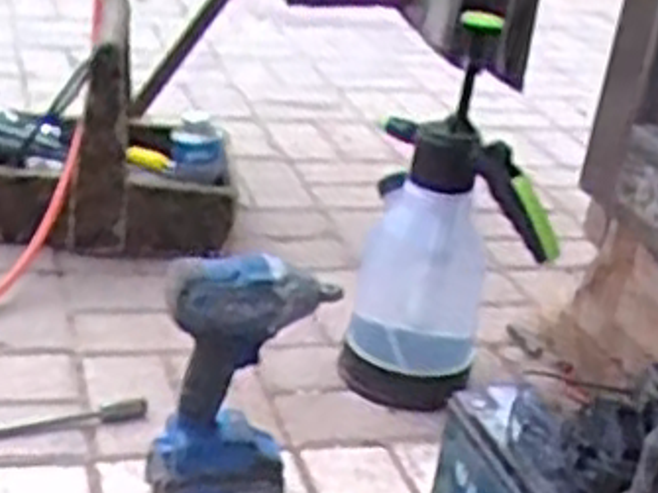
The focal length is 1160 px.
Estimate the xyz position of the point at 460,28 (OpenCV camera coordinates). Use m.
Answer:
(0.136, -0.226, 1.225)

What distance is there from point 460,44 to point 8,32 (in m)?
1.23

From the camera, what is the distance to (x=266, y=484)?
1.00m

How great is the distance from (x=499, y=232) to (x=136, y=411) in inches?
22.68

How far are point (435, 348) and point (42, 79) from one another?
42.14 inches

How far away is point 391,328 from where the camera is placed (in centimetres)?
124.5

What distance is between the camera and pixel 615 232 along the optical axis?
4.058 ft

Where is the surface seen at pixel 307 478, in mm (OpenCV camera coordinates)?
(-20, 218, 1086)

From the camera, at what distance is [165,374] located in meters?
1.23

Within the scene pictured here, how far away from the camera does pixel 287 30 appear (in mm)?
2424

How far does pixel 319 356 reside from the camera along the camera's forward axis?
48.46 inches

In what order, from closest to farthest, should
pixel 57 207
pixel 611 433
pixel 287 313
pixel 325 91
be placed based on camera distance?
pixel 611 433 → pixel 287 313 → pixel 57 207 → pixel 325 91

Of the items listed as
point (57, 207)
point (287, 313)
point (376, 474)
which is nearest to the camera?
point (287, 313)

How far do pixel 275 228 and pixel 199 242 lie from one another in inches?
6.31

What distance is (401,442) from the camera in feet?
3.80

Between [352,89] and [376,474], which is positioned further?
[352,89]

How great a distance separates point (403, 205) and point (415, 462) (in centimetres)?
25.4

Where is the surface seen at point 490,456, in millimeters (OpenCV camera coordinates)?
(123, 160, 889)

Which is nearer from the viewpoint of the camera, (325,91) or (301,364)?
(301,364)

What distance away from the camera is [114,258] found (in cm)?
142.2

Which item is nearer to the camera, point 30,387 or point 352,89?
point 30,387

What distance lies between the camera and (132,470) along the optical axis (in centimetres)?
107.0

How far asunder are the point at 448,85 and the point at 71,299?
0.91 metres
